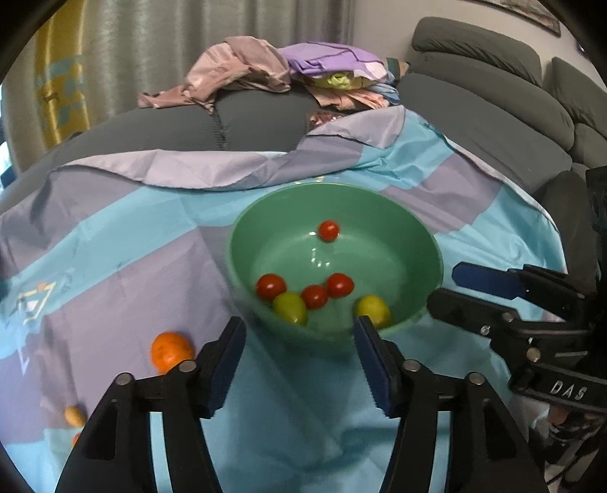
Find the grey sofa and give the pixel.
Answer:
(474, 49)

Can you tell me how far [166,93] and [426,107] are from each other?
0.739 metres

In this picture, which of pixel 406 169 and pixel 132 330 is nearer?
pixel 132 330

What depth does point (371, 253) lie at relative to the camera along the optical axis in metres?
0.296

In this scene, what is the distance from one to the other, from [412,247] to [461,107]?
2.049 feet

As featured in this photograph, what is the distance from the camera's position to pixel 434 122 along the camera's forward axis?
1.666 feet

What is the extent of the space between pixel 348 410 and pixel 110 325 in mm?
273

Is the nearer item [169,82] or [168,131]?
[168,131]

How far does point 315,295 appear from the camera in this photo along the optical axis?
0.753 ft

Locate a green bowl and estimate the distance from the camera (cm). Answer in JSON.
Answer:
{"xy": [398, 235], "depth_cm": 26.4}

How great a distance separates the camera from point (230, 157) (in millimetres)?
418

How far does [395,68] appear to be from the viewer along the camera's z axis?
64.9 centimetres

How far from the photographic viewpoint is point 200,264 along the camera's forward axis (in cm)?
24.7

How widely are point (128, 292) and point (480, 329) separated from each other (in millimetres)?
329

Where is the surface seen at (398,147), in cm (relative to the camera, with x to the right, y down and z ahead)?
(25.9, -30.2, 53.8)

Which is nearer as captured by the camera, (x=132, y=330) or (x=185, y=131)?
(x=132, y=330)

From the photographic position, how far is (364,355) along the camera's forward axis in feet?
0.305

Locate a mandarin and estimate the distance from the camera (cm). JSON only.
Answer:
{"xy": [171, 351], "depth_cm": 17.0}

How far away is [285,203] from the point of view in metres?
0.272

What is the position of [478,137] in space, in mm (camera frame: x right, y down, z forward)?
(489, -340, 443)
